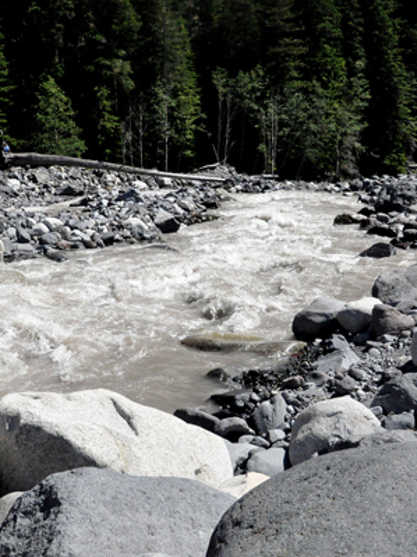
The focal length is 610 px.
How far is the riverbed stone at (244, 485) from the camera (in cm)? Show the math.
Opposite edges: (219, 488), (270, 477)
Actual size ≈ 32.3 cm
Size in pixels = √((270 - 219)² + (488 - 477)²) = 52 px
Depth = focal length · actual size / size in pixels = 610 · 32.3 / 52 = 378.9 cm
